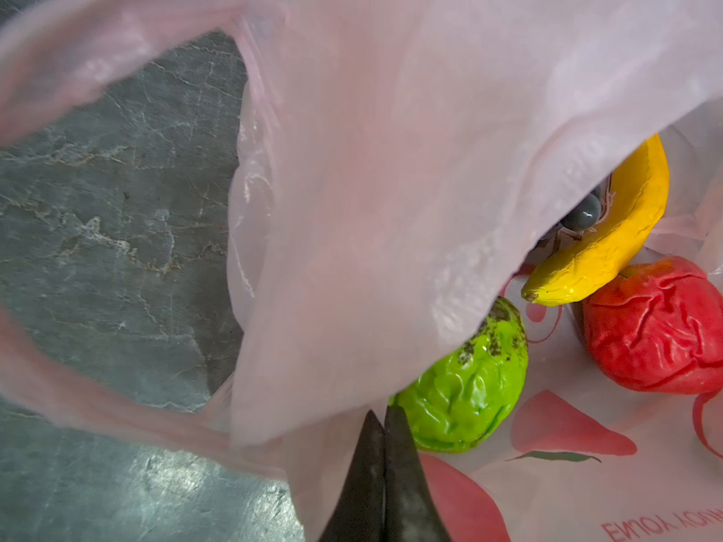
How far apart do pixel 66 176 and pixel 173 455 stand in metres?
0.119

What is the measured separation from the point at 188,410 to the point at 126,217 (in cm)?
8.3

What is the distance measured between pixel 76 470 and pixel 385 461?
131mm

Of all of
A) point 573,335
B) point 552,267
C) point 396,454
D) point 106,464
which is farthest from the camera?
point 573,335

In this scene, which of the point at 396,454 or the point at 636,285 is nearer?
the point at 396,454

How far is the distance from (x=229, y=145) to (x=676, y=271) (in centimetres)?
23.7

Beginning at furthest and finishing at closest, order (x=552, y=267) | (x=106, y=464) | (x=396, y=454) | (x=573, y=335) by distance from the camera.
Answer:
(x=573, y=335) > (x=552, y=267) > (x=106, y=464) > (x=396, y=454)

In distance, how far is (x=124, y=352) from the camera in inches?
5.38

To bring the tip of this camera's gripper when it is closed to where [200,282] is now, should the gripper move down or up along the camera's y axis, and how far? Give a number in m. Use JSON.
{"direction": "up", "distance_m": 0.042}

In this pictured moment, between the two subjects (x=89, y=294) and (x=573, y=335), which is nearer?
(x=89, y=294)

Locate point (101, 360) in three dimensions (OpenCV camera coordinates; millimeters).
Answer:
(-105, 34, 135)

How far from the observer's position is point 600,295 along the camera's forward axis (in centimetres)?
16.5

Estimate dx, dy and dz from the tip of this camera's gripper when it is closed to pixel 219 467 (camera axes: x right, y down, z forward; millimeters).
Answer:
(-68, 32, 44)

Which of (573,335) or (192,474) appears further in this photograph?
(573,335)

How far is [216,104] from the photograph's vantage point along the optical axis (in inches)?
6.05

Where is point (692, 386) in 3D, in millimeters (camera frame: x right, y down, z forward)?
(169, 56, 144)

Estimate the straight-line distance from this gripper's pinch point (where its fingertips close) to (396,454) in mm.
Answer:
24

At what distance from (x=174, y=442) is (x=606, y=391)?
23.1 centimetres

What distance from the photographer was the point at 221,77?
15.5 cm

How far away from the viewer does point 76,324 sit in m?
0.134

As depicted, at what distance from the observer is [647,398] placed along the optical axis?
166mm

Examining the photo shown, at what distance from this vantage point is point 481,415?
0.332ft

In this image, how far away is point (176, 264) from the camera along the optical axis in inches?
5.66

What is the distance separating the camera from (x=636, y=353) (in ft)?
0.491

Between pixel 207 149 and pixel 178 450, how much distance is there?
0.413 feet

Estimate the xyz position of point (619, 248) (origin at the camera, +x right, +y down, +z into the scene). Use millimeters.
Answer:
(137, -11, 150)

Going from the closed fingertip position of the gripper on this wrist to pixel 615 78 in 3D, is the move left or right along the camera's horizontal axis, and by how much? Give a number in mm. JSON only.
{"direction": "right", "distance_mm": 38}
